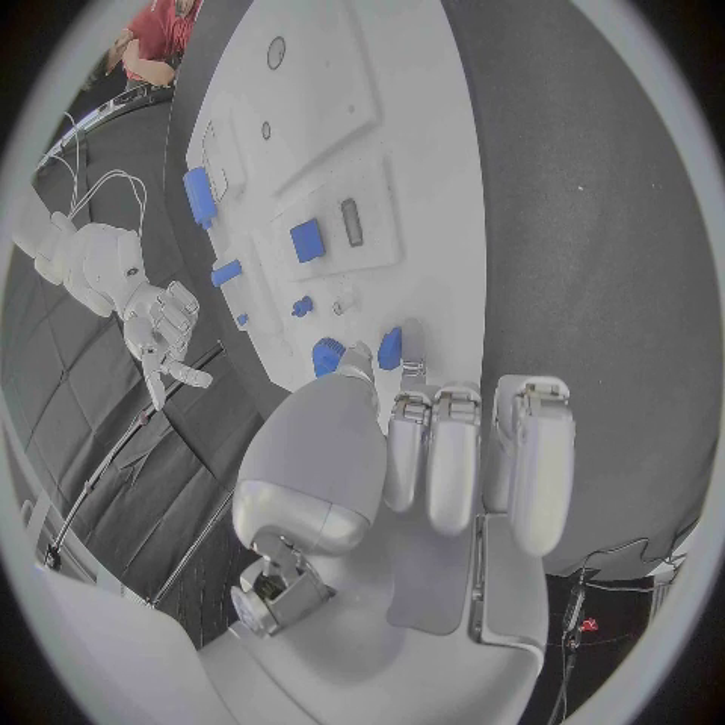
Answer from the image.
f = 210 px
Input: When you look at this photo, can you tell me which of the two, the board at 438,182 or the spot at 225,453, is positioned farther away from the camera that took it?
Output: spot at 225,453
Input: As seen in the photo, which lies farther from the camera: the spot at 215,216 or the spot at 505,165?
Output: spot at 215,216
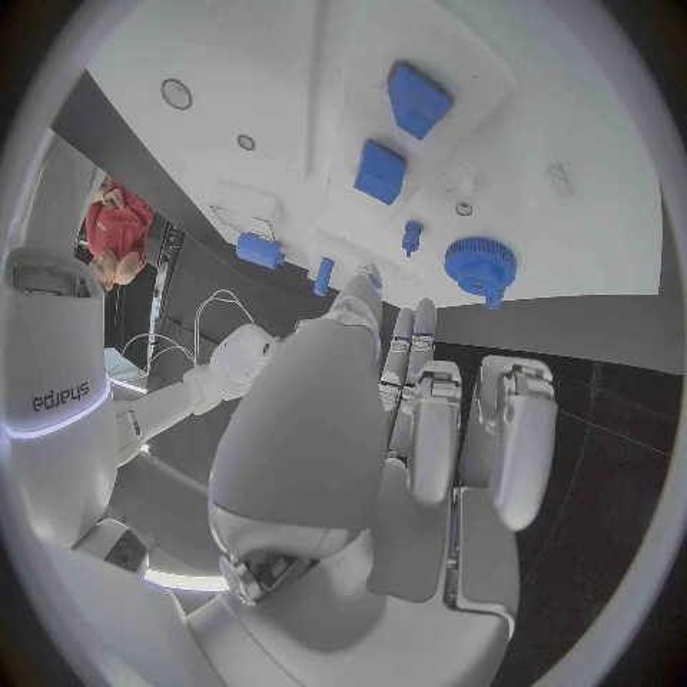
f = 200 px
Input: When you look at this photo, can you tell me which of the two, the gear at 474,264 or the spot at 212,288, is positioned farther away from the camera that took it?
Output: spot at 212,288
Input: As seen in the photo, which lies farther from the camera: the spot at 294,259 or the spot at 238,244?
Output: spot at 294,259
